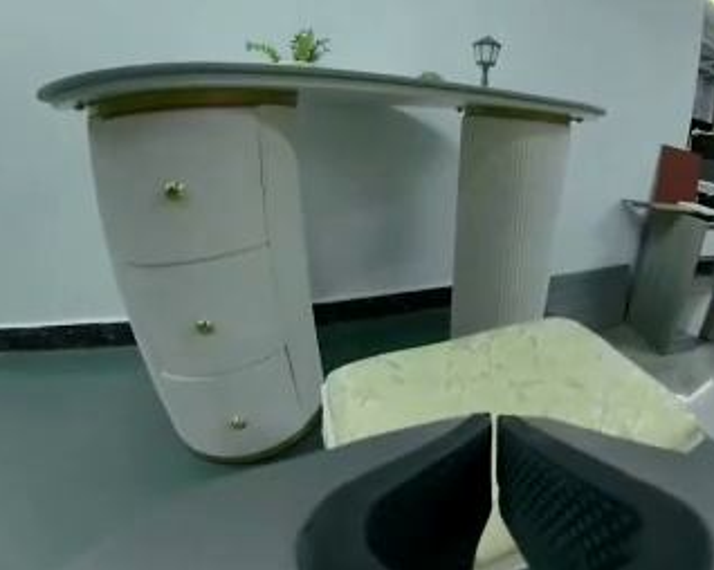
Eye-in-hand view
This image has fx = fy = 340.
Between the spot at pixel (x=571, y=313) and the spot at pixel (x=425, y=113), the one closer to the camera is the spot at pixel (x=425, y=113).
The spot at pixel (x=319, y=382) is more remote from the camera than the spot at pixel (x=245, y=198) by 0.29 metres.
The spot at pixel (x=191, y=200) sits 0.53 metres from the camera.
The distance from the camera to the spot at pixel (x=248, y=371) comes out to 0.70 metres.
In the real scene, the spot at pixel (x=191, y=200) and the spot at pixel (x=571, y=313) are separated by 1.66 metres, point to point.
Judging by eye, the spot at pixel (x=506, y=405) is 0.31 metres from the camera.
